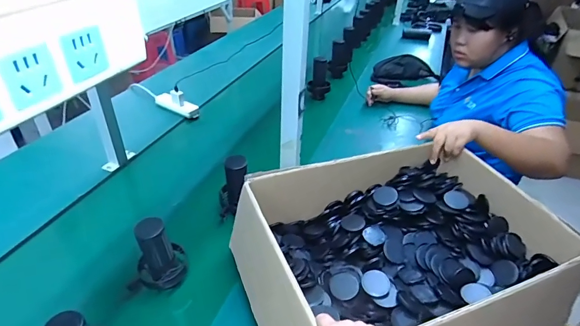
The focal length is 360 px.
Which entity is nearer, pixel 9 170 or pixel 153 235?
pixel 153 235

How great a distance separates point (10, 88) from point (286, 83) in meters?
0.531

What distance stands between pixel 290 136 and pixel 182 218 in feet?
1.224

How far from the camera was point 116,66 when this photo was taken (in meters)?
0.280

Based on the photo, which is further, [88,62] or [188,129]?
[188,129]

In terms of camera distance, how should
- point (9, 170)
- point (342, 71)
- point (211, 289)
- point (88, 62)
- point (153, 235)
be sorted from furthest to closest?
point (342, 71)
point (9, 170)
point (211, 289)
point (153, 235)
point (88, 62)

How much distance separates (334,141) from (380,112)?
27.8 centimetres

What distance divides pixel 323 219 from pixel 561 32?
2.272m

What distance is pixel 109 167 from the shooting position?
1.060 metres

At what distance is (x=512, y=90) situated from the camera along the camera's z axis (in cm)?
96.3

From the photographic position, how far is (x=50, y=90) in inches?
9.23

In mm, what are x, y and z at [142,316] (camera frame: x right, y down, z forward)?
(-309, 321, 754)

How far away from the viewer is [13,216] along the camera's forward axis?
117.5 cm

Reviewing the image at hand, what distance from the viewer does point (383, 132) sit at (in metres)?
1.253

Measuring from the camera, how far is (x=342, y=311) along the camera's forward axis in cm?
62.1

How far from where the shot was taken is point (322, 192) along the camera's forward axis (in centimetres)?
86.4

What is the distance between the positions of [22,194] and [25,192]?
0.013 meters

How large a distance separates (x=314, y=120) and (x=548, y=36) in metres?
1.859

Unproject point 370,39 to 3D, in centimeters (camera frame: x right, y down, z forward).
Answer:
(47.0, -72.1, 209.7)

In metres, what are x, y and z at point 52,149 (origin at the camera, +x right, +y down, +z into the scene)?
(-0.771, -0.045, 1.169)

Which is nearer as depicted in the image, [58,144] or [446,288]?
[446,288]

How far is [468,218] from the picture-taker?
2.457ft

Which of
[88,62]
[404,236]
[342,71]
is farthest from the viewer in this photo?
[342,71]
